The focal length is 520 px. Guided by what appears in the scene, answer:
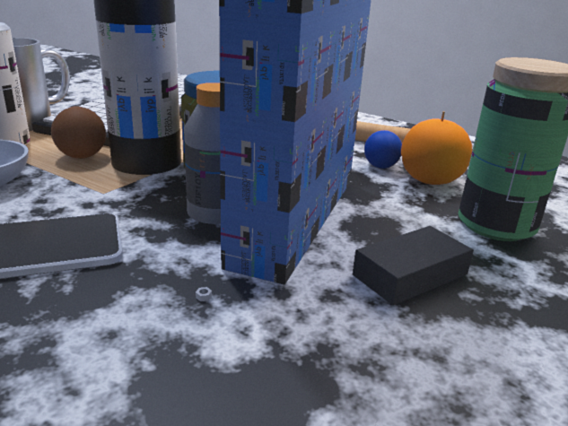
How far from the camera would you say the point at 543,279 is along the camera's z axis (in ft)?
1.338

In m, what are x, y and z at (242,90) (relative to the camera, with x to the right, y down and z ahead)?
(-0.026, -0.078, 0.330)

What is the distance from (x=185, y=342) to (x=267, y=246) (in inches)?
3.55

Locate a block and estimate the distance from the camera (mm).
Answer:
(411, 264), 374 mm

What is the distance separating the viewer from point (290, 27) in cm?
30.3

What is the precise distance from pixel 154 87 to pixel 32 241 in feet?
0.641

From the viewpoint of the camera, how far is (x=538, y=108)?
0.401 m

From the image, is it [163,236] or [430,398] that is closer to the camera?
[430,398]

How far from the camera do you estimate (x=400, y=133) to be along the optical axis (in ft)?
2.141

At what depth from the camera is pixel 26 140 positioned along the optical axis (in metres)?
0.602

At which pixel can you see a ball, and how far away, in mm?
(383, 149), 574 mm

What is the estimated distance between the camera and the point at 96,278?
37.9cm

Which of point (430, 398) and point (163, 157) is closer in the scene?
point (430, 398)

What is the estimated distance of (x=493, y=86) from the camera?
425 mm

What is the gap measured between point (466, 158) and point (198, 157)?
10.82 inches

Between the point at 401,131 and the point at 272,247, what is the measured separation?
0.345m

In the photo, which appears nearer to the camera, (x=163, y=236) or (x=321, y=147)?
(x=321, y=147)

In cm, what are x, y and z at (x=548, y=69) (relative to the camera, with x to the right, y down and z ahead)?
(20.5, -11.1, 40.4)

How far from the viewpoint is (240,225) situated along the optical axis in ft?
1.227
